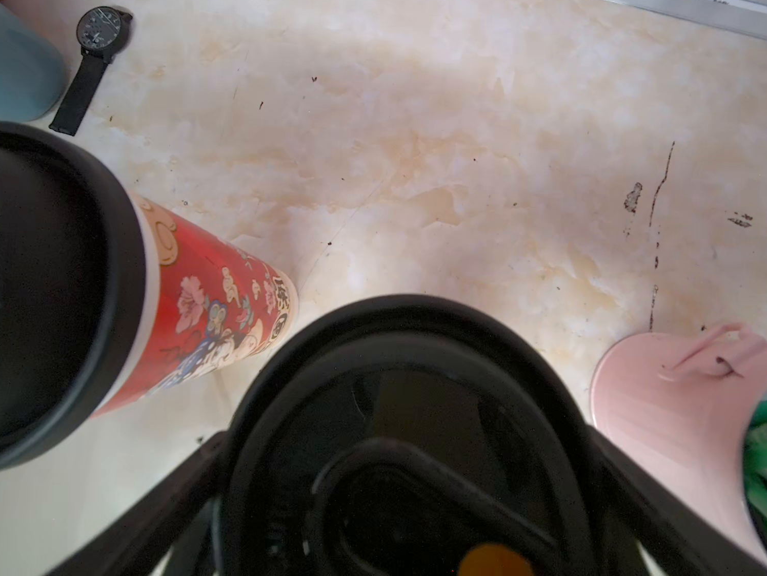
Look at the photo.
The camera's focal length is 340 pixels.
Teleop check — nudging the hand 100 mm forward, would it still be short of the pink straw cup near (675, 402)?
no
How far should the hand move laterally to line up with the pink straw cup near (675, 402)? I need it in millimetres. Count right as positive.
+129
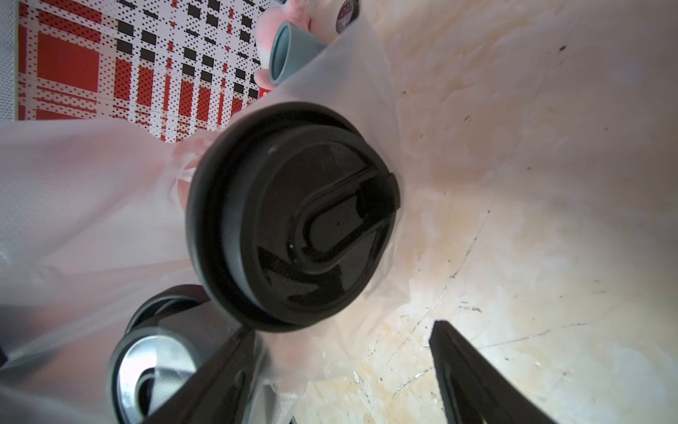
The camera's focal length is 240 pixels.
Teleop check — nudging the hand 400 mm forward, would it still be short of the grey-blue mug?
no
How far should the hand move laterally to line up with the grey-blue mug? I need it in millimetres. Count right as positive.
-69
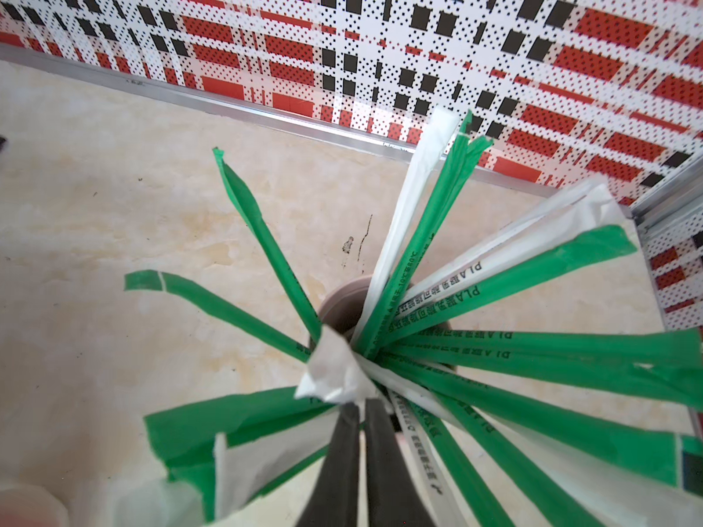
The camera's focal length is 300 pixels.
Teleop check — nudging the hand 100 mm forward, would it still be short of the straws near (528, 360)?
no
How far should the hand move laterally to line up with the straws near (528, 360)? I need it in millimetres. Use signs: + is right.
+77
